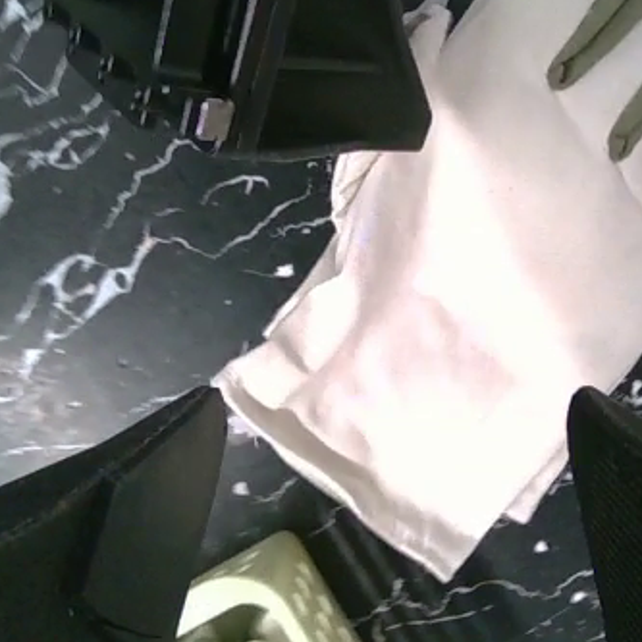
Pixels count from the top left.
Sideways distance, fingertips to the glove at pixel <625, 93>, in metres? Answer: Right: 0.082 metres.
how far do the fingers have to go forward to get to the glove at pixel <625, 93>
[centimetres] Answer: Roughly 15.9 centimetres.
